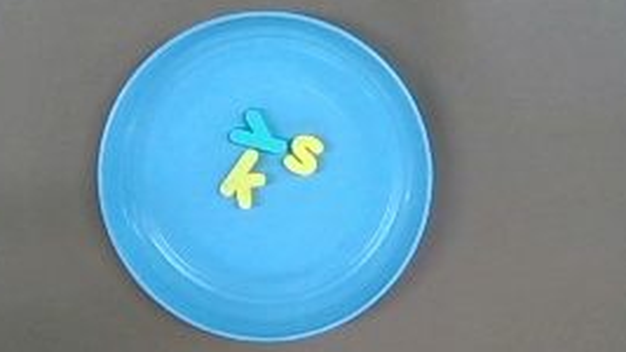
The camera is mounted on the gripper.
how wide is the blue plate located at (291,266), more than 0.4 m? Yes or no?
No.
How far is the blue plate located at (291,266) from where the picture was taken? Answer in a sentence.
The blue plate located at (291,266) has a depth from the camera of 0.560 m.
